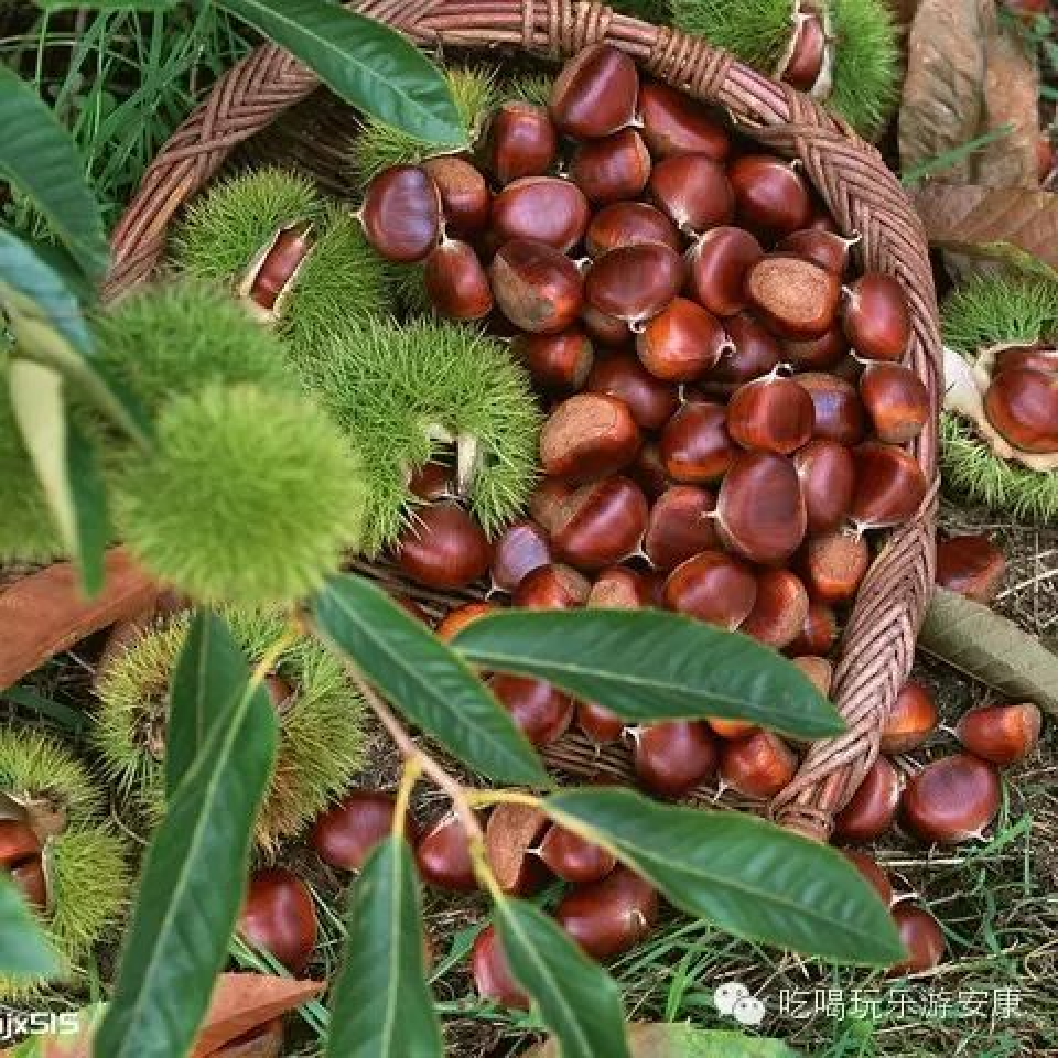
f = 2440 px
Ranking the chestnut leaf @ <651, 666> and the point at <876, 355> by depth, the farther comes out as the point at <876, 355>.
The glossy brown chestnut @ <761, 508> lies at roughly 69.7 centimetres from the camera.
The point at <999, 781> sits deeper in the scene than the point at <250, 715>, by 23.4 centimetres.
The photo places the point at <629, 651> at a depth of 52.4 centimetres.
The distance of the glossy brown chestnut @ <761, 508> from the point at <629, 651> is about 18.2 centimetres.
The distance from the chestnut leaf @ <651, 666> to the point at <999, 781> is 25.4 centimetres.
